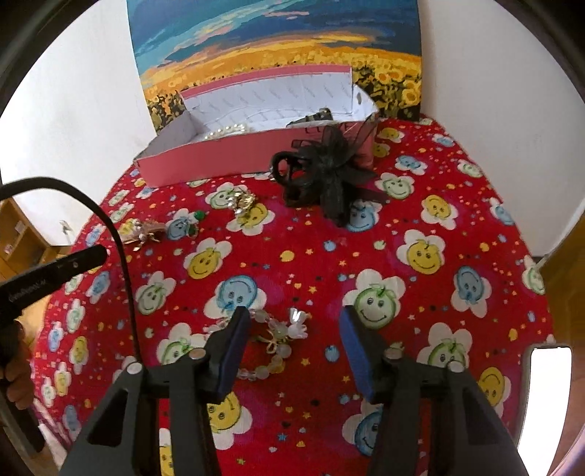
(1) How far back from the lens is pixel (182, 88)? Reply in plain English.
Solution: Pixel (182, 88) appears at a camera distance of 11.2 in.
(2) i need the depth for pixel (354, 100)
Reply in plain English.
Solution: The depth of pixel (354, 100) is 10.7 in.
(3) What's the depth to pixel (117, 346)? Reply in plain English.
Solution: The distance from the camera to pixel (117, 346) comes out to 5.0 in.
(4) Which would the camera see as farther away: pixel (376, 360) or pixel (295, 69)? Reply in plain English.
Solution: Between pixel (376, 360) and pixel (295, 69), the greater distance from the camera belongs to pixel (295, 69).
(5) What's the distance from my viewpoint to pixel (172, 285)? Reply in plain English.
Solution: The z-distance from the camera to pixel (172, 285) is 6.1 in.
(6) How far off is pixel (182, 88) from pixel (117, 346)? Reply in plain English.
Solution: From pixel (117, 346) to pixel (182, 88) it is 16.1 in.
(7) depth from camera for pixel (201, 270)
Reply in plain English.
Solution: In camera coordinates, pixel (201, 270) has a depth of 6.3 in.
